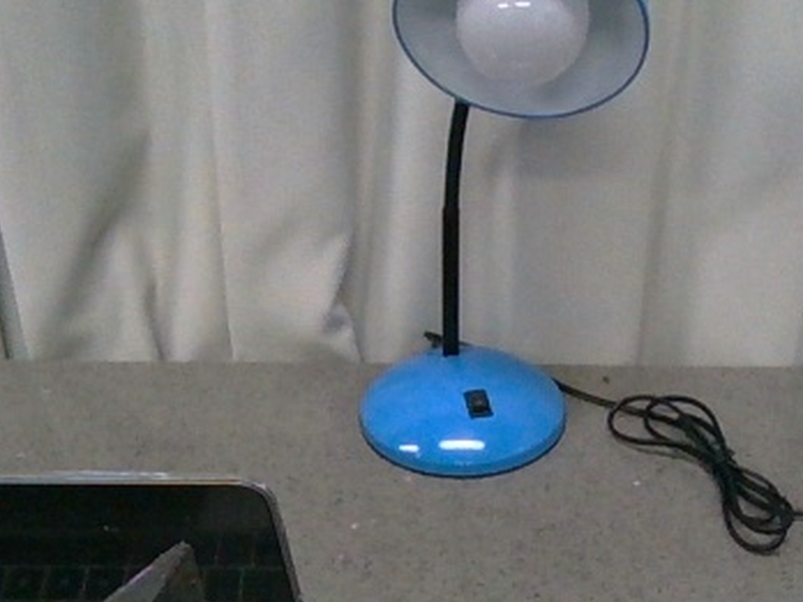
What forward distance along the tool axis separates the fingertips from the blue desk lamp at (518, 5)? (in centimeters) Something like 33.3 centimeters.
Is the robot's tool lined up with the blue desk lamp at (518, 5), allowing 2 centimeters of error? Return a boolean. True
